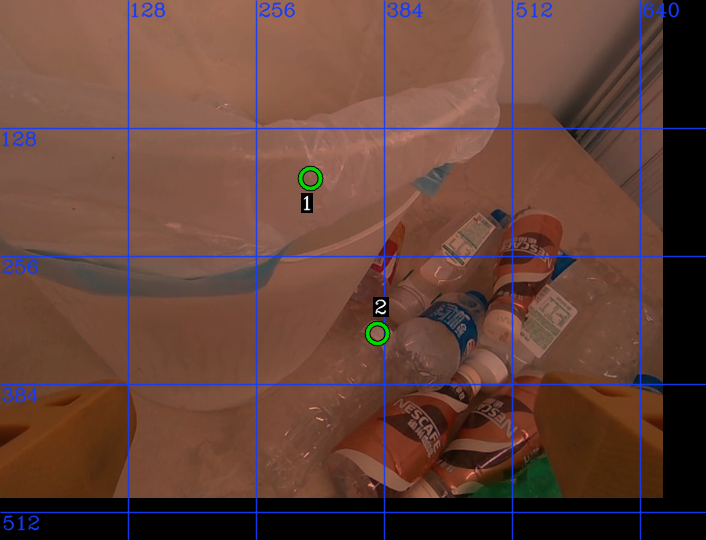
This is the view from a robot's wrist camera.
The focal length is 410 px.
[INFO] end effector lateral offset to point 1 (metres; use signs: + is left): 0.005
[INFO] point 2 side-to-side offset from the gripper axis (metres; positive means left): -0.043
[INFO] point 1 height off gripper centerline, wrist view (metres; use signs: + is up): 0.041
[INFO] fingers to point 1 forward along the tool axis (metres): 0.036
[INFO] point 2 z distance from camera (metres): 0.367
